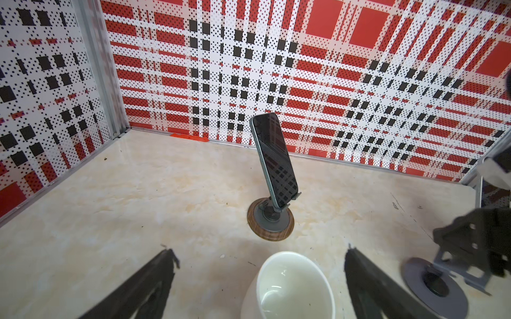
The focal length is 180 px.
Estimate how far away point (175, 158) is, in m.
0.456
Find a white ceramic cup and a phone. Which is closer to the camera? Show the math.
White ceramic cup: at (290, 291), depth ≈ 23.3 cm
Phone: at (265, 124), depth ≈ 29.4 cm
Depths: 23.3 < 29.4
Closer to the camera: white ceramic cup
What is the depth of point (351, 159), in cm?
65.1
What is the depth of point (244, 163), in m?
0.491
